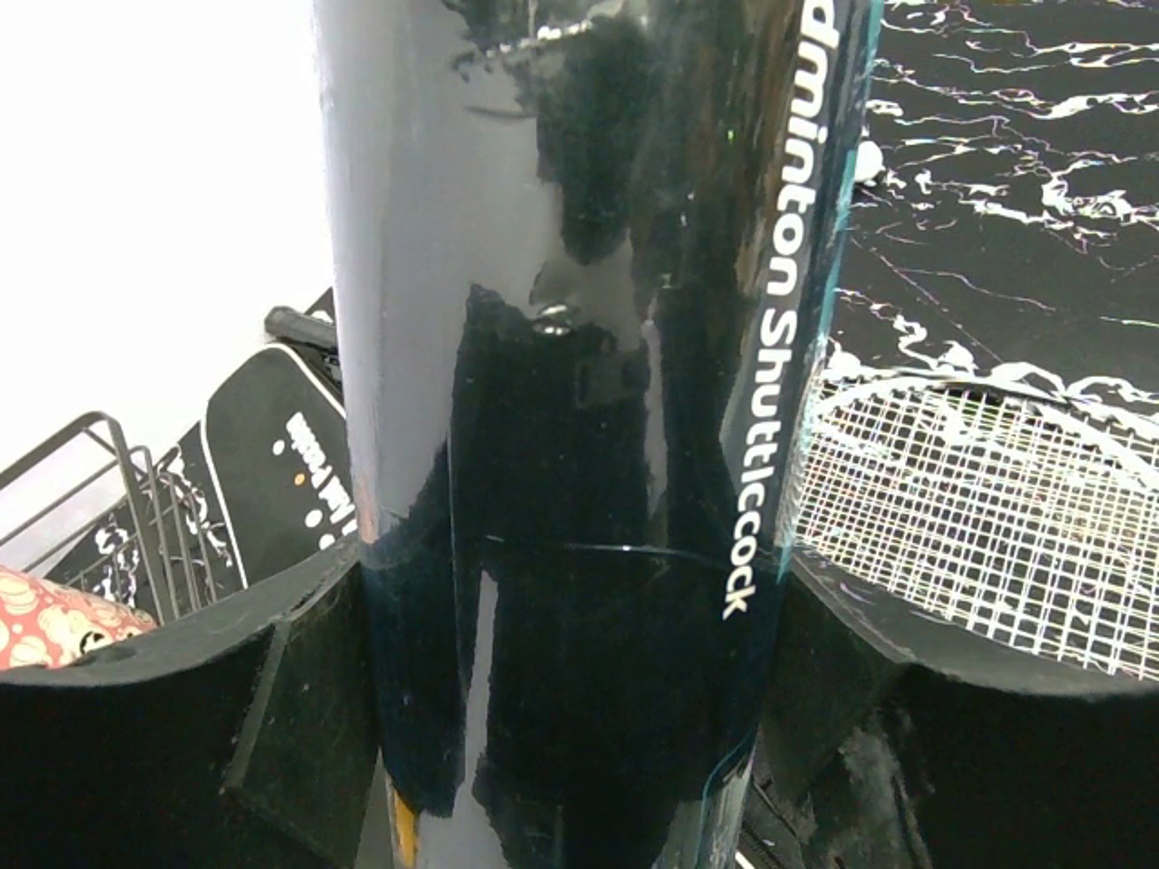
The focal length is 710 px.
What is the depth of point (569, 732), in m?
0.09
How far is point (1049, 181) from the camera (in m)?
0.44
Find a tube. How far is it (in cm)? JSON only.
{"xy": [589, 198], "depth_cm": 7.2}
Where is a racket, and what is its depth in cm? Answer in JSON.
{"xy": [996, 506], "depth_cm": 35.2}
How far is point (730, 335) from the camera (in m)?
0.08
